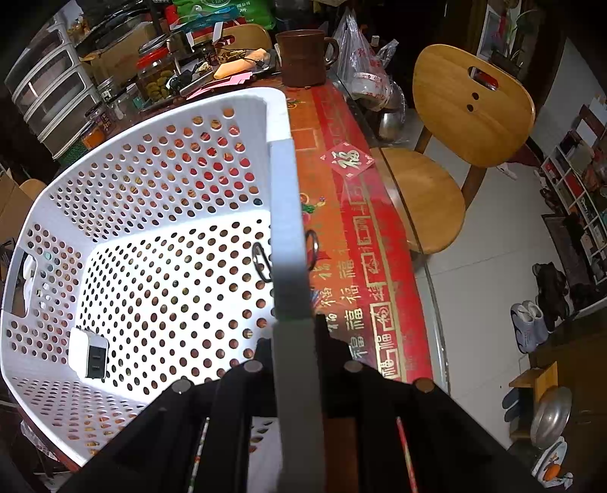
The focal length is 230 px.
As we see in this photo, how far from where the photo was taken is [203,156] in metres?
0.160

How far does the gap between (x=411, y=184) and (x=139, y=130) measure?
77.9cm

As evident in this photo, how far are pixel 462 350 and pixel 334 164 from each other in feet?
3.177

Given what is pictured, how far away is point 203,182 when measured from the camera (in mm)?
182

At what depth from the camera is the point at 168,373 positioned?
16.0cm

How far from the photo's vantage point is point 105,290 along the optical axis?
0.197 m

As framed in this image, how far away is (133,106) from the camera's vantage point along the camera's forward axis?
36.0cm

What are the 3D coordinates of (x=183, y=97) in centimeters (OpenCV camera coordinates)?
(-25.9, -36.0, 37.3)

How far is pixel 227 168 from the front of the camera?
0.174 meters

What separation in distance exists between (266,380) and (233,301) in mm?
120

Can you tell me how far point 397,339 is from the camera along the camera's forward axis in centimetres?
17.0

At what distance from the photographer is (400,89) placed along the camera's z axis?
610 mm

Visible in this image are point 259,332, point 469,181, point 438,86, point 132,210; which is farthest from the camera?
point 469,181

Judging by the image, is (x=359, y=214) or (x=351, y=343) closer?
(x=351, y=343)

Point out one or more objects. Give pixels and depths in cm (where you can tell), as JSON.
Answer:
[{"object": "white perforated plastic basket", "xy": [159, 212], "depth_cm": 20.3}, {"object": "wooden chair", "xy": [455, 125], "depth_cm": 52.2}, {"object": "brown mug", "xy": [301, 57]}]

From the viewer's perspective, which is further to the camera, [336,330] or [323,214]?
[323,214]

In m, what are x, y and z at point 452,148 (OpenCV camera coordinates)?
(0.505, -0.375, 0.591)

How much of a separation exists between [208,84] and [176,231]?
0.385 metres
